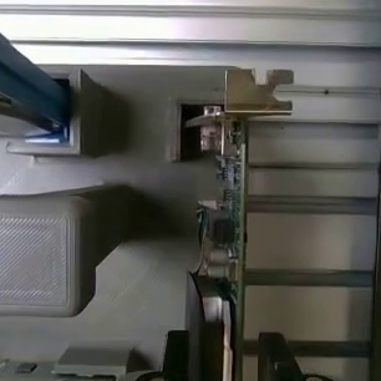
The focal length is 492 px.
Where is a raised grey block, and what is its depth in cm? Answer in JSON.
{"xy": [28, 256], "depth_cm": 11.6}
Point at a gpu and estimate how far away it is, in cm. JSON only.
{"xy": [225, 219], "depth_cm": 19.0}
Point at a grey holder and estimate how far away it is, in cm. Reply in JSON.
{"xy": [127, 156], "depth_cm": 25.5}
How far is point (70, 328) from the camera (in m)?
0.262
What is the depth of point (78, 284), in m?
0.118
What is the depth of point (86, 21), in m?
0.256
